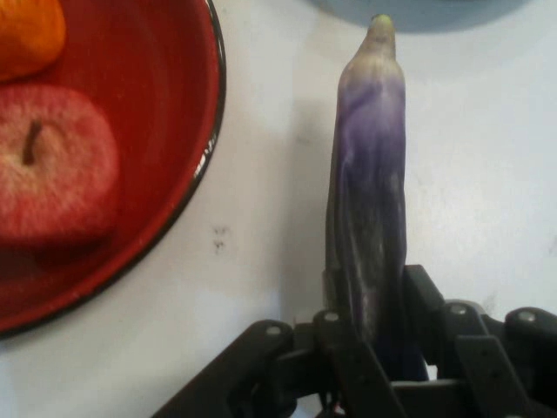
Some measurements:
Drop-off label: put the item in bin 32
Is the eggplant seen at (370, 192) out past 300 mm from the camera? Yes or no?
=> no
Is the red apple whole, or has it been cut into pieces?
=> It looks whole.
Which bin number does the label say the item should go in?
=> The label says the item should go in bin 32.
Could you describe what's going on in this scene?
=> A black gripper reaches in from the bottom of the view around a long purple eggplant on a white surface. To the left, a red dish with a black rim holds a red apple and part of an orange-colored item. Part of a bluish object is visible at the top edge.
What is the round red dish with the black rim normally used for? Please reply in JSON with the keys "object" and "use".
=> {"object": "red dish with a black rim", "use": "holding or serving food"}
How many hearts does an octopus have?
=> An octopus has three hearts.
